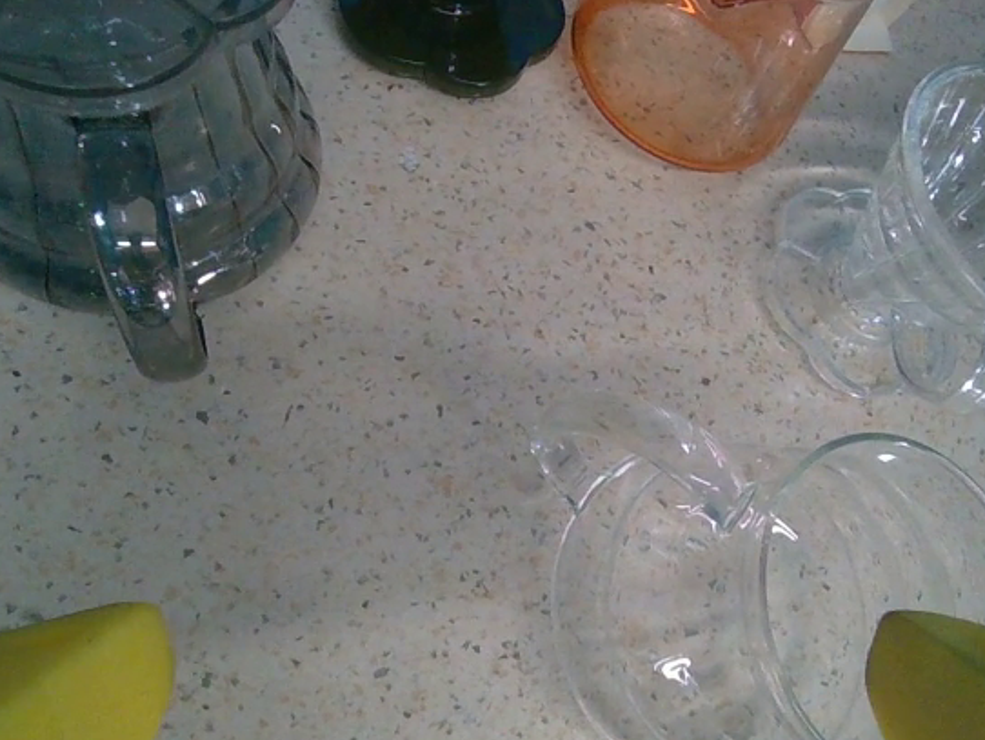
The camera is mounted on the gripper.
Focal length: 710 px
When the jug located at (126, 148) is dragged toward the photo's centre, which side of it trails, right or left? left
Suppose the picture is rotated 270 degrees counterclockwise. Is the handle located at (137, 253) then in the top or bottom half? top
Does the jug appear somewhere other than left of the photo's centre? no
